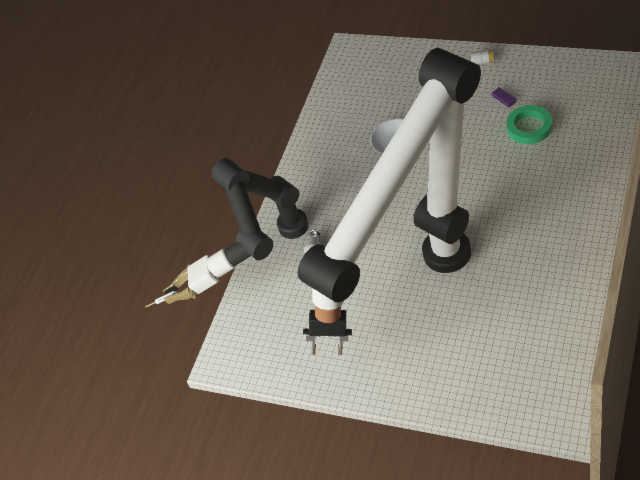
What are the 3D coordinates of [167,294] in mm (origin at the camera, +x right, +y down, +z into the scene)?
(-351, 125, 2438)

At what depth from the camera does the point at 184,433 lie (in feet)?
10.444

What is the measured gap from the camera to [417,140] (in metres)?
2.108

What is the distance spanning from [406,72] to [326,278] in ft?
3.315

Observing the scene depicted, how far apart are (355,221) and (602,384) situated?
566 mm

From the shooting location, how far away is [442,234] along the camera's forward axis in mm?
2354

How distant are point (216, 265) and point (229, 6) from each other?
7.460ft

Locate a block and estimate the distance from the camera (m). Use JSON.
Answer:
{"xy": [504, 97], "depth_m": 2.756}

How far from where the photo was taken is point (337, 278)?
6.782 feet

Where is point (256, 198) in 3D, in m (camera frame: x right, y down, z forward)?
(-0.222, -0.145, 3.708)

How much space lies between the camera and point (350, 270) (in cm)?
209.2

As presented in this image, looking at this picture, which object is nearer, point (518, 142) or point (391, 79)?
point (518, 142)

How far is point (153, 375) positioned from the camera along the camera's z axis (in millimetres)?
3334

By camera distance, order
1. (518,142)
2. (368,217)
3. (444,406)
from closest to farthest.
(368,217), (444,406), (518,142)

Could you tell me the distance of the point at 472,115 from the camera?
2.760 metres

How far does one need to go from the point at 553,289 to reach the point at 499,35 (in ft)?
5.973

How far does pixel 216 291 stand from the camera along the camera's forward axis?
11.450 feet

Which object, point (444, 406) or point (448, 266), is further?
point (448, 266)
